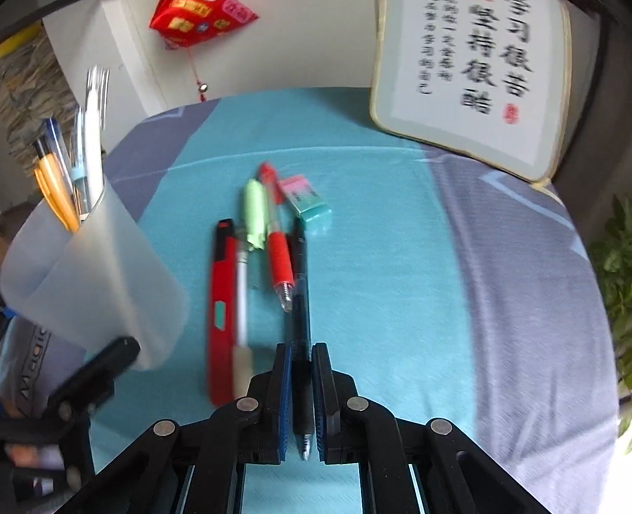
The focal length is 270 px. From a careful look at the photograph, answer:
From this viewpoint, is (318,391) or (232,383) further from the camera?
(232,383)

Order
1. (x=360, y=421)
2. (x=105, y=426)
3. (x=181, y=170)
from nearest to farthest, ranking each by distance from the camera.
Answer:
1. (x=360, y=421)
2. (x=105, y=426)
3. (x=181, y=170)

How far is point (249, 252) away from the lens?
0.17 metres

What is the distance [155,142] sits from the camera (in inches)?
11.55

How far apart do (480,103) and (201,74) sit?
57.3 centimetres

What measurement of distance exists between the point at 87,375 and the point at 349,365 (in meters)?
0.12

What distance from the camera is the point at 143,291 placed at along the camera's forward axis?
0.361 ft

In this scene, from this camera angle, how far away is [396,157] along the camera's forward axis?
21.8 centimetres

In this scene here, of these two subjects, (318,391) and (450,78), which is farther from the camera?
(450,78)

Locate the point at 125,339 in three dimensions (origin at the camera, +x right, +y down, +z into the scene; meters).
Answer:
(-0.085, 0.035, 0.095)

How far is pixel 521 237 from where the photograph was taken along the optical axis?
0.539 feet

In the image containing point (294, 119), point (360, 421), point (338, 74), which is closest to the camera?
point (360, 421)

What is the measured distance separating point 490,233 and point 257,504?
220 millimetres

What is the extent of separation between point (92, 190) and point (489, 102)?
0.29 metres

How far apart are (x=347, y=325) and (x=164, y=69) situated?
0.70 metres

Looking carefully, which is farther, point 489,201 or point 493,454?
point 489,201

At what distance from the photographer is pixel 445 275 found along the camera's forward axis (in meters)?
0.15

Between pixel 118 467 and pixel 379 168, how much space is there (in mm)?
236

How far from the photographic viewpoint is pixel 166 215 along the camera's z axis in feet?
0.66

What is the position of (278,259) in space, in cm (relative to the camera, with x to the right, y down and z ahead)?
(-2.1, 0.1, 15.3)

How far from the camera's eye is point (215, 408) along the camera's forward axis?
116 millimetres

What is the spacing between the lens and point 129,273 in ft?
0.32

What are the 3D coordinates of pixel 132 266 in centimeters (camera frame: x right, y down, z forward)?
(-8.1, 0.3, 10.1)
